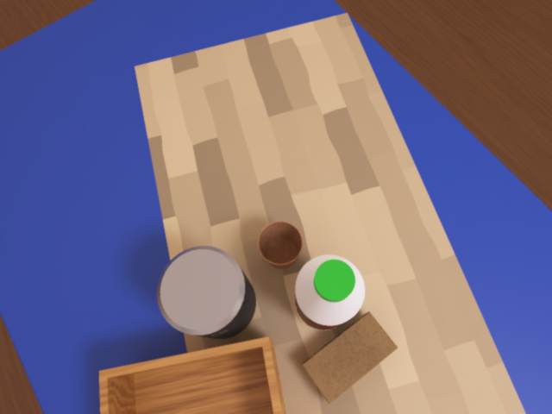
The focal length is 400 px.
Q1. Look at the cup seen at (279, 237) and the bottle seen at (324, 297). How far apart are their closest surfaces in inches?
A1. approximately 0.7 inches

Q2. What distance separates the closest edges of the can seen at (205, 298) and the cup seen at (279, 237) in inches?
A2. approximately 1.0 inches

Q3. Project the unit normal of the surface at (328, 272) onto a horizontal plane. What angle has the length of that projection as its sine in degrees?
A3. approximately 0 degrees

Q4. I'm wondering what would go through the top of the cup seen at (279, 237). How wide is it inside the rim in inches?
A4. approximately 1.7 inches

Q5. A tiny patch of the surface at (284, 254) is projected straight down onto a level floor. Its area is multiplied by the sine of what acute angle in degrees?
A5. approximately 90 degrees

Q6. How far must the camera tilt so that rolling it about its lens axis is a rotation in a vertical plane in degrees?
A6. approximately 70 degrees

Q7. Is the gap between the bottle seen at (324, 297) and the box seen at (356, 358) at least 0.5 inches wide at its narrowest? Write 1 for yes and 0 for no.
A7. 0

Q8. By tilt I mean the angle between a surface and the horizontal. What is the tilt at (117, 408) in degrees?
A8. approximately 90 degrees

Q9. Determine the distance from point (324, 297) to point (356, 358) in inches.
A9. approximately 5.2 inches

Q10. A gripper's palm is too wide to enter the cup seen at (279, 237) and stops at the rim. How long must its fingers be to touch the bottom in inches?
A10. approximately 1.7 inches

